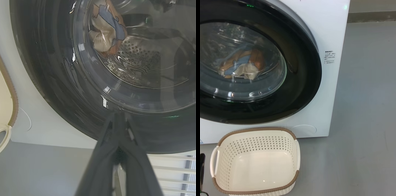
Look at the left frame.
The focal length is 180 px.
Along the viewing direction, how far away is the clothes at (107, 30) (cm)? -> approx. 38.6 centimeters
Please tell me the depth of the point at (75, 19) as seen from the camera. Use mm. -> approx. 321 millimeters
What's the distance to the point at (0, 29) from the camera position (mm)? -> approx. 356 millimeters
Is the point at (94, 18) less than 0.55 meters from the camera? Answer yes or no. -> yes
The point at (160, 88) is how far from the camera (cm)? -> approx. 37.6 centimeters
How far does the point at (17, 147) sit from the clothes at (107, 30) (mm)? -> approx. 470 millimeters
